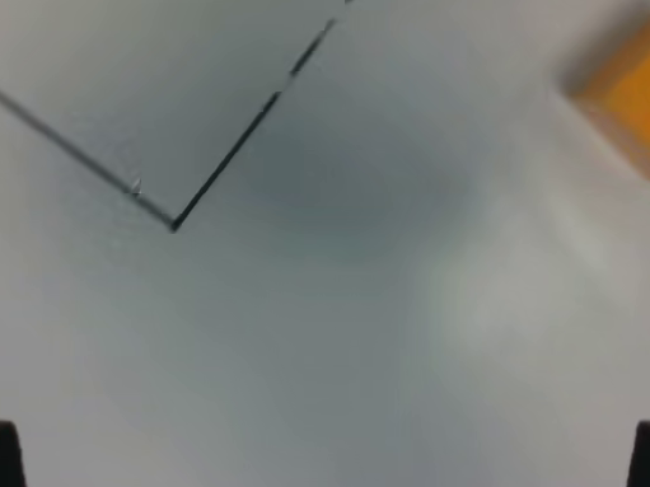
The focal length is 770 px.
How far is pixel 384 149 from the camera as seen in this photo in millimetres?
224

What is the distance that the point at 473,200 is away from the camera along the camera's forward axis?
226 mm

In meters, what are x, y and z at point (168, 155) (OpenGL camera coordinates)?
(-0.046, 0.026, -0.229)

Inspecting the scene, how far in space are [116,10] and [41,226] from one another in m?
0.068

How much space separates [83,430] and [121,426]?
12mm

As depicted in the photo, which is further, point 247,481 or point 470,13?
point 247,481

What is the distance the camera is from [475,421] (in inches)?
9.28

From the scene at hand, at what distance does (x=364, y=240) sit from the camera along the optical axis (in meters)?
0.228

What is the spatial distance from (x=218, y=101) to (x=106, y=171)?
0.130 feet

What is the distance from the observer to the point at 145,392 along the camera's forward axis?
0.238 m

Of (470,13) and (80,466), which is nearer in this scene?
(470,13)

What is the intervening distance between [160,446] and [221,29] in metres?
0.128

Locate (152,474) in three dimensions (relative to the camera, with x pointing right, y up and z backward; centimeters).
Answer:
(-5.4, -7.2, -24.1)

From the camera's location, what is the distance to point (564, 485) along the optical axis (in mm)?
239

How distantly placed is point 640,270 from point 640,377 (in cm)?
3.2

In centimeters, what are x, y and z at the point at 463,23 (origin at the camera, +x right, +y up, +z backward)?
(3.9, 6.1, -21.9)

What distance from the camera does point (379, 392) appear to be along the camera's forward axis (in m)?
0.235

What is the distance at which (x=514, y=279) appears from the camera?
0.750 ft

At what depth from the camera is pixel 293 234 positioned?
0.229m

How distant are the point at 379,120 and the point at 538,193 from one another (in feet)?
0.165
